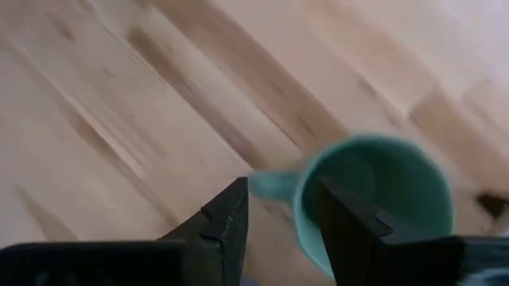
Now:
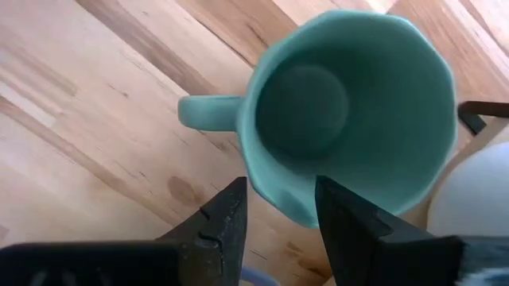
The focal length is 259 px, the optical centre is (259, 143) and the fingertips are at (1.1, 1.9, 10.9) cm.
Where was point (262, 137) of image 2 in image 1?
[307, 212]
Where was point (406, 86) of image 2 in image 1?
[415, 182]
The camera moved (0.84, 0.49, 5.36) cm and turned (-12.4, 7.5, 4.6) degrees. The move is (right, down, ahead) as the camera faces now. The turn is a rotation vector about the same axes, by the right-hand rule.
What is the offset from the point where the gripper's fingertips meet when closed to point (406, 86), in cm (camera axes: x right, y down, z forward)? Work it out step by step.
In image 1: (415, 182)
Lens distortion: small
With the camera's turn undone = (415, 182) rotated by (12.4, -7.5, -4.6) degrees = (372, 114)
Parallax in x = 372 − 406 = -34 px
Pixels from centre = 372 − 259 = 113 px
Depth = (focal length × move right − pixels from centre × move ahead) / parallax = (259 × 0.84 − 113 × 5.36) / (-34) = (217.56 − 605.68) / (-34) = -388.12 / (-34) = 11.4 cm
Right of the camera = (x − centre x) × depth / focal length = (406 − 259) × 11.4 / 259 = 6.5 cm
Down from the camera = (y − centre y) × depth / focal length = (86 − 143) × 11.4 / 259 = -2.5 cm
Offset = (right, down, depth) − fingertips = (6.5, -2.5, 11.4) − (1.1, 1.9, 10.9) = (5.4, -4.4, 0.5) cm
Between the fingers? no
